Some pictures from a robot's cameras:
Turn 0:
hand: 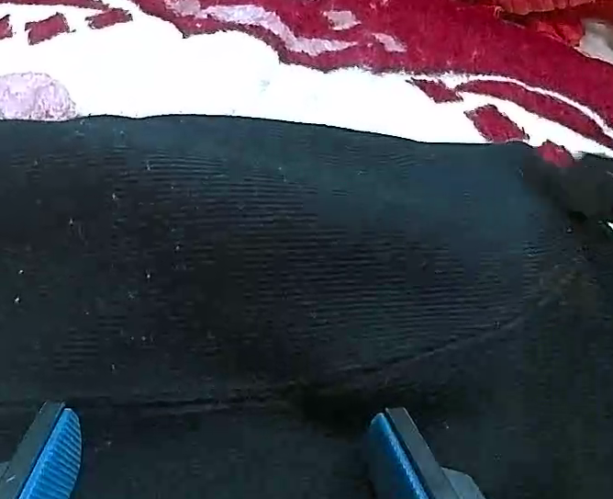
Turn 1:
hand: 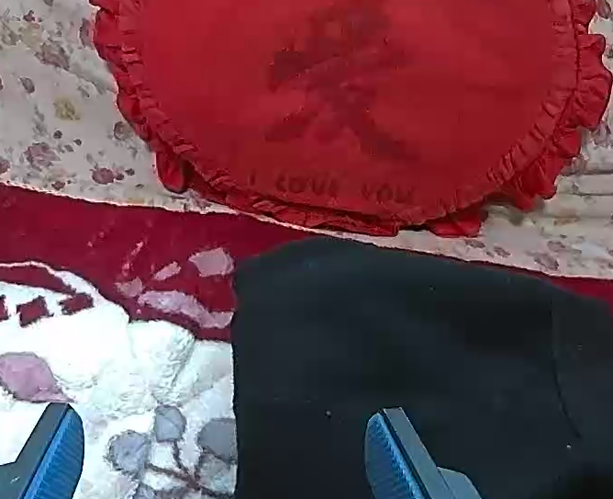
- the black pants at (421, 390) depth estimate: 241 mm
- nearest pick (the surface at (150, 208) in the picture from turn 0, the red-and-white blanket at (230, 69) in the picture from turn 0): the surface at (150, 208) in the picture from turn 0
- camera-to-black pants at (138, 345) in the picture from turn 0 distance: 124 mm
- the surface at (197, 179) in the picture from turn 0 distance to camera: 142 mm
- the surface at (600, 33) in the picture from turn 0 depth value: 423 mm
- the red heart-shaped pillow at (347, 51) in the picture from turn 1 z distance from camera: 398 mm
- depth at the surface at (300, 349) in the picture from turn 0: 128 mm
